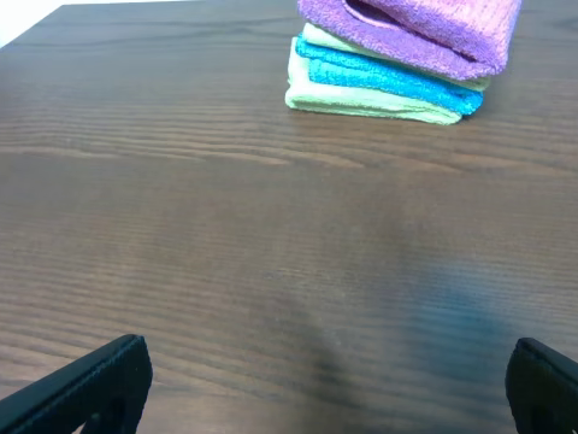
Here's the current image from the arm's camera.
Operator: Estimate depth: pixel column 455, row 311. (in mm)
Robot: Depth: 219 millimetres.
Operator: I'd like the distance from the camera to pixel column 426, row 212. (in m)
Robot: Depth: 0.270 metres.
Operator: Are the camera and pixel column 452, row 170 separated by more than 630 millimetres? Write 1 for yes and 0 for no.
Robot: 0
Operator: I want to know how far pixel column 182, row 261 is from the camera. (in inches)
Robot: Approximately 11.0 inches.
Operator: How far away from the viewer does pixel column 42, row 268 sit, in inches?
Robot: Close to 11.6 inches.
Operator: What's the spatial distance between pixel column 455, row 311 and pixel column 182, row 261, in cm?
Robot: It's about 18.2 centimetres.
